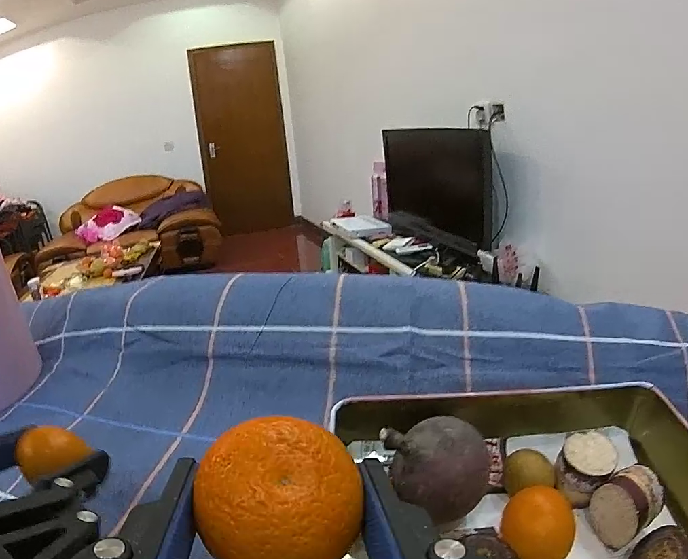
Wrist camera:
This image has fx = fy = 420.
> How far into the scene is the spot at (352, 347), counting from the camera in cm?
28
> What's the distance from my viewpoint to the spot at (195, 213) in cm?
324
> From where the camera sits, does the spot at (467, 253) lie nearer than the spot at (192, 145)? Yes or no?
yes
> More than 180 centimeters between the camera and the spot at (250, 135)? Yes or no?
yes
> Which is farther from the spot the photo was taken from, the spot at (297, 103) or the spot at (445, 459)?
spot at (297, 103)
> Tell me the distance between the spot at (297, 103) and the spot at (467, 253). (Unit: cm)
310
